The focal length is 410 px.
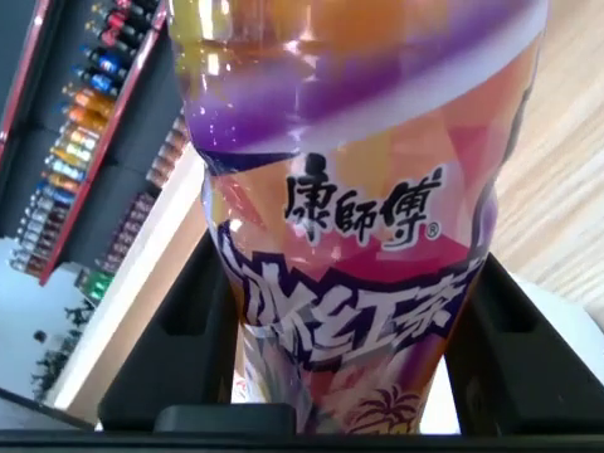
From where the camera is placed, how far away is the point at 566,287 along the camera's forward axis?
0.884 feet

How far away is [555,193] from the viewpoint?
0.312m

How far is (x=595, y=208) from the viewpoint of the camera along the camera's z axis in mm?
280

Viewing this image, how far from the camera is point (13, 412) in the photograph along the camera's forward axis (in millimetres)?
570

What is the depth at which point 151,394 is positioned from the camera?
7.4cm

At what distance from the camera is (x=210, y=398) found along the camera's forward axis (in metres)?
0.075

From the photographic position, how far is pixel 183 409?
0.069 metres

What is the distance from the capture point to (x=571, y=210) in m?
0.294

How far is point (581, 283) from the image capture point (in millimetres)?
263

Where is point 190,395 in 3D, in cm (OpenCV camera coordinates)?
(-2.0, 3.0, 7.4)

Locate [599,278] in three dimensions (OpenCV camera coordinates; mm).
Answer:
(186, 33, 254)
